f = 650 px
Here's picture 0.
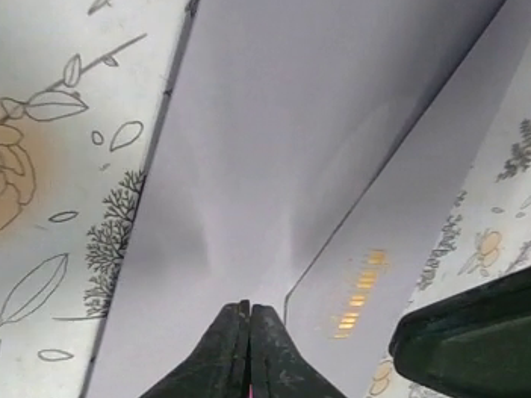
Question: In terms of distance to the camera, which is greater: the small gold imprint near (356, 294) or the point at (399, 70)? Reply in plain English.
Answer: The small gold imprint near (356, 294) lies farther out.

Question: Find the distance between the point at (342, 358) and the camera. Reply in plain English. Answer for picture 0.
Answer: Roughly 0.221 meters.

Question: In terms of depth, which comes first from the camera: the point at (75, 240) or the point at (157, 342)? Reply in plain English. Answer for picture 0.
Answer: The nearer one is the point at (75, 240).

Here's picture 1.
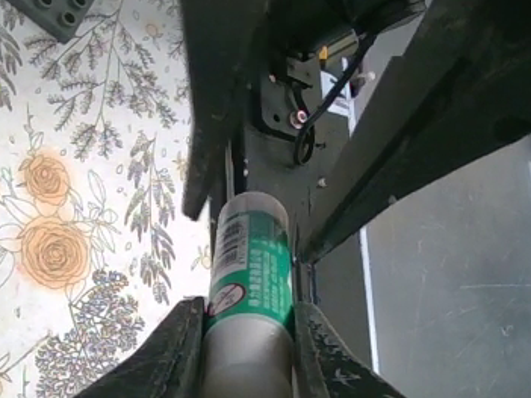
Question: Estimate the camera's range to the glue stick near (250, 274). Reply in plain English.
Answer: Looks like 0.141 meters.

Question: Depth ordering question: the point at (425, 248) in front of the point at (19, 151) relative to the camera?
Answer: no

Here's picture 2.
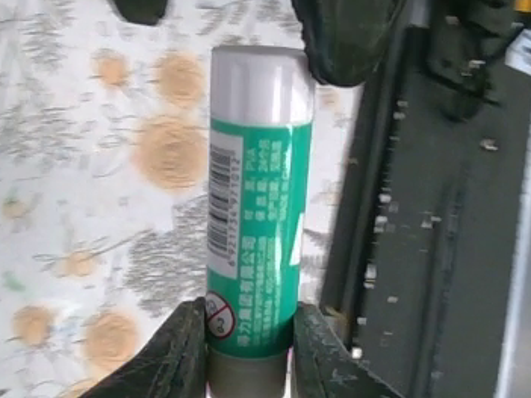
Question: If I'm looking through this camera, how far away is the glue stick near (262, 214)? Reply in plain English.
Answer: Somewhere near 0.121 meters.

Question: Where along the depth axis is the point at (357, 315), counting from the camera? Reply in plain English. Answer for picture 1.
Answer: It's 0.505 meters away.

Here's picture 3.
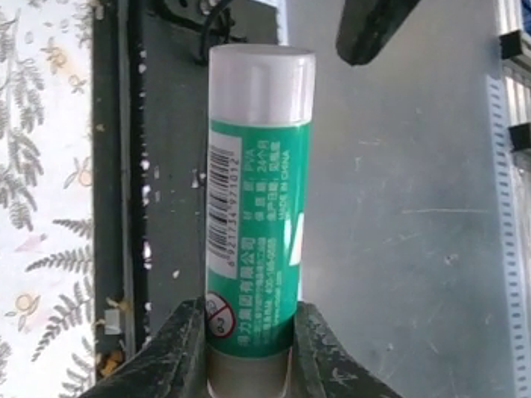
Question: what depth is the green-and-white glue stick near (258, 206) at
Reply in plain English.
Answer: Roughly 0.120 meters.

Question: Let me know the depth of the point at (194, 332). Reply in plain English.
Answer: Its depth is about 0.120 meters.

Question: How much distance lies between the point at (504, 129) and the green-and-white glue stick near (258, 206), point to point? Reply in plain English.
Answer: They're about 0.688 meters apart.

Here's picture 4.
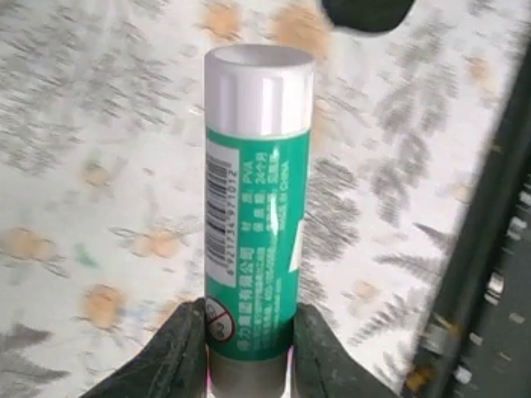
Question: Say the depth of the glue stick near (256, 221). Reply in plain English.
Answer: Its depth is about 0.118 meters.

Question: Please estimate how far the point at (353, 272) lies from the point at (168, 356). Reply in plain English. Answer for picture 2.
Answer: Somewhere around 0.309 meters.

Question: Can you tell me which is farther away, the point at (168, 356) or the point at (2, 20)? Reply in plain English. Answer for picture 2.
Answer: My answer is the point at (2, 20).

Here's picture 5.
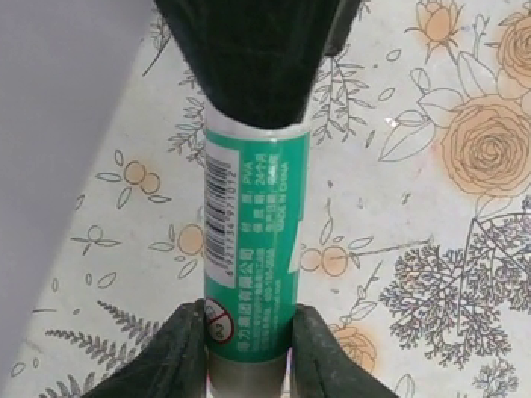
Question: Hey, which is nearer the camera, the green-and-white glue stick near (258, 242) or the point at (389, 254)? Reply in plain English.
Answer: The nearer one is the green-and-white glue stick near (258, 242).

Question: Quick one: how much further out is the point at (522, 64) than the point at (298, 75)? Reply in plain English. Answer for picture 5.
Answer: 0.169 meters farther.

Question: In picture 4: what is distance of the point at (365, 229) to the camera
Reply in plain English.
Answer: It's roughly 0.322 meters from the lens.

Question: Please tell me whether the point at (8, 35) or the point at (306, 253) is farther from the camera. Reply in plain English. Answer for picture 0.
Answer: Farther: the point at (306, 253)

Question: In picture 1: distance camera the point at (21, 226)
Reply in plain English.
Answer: 0.343 meters or so.

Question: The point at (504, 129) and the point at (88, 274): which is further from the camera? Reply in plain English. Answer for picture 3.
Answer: It's the point at (504, 129).

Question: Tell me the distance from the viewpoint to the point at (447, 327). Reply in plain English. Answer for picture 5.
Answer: It's roughly 0.272 meters from the lens.

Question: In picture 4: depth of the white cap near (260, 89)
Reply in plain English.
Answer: Estimated at 0.108 meters.

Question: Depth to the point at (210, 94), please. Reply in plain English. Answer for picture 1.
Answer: The depth is 0.134 meters.

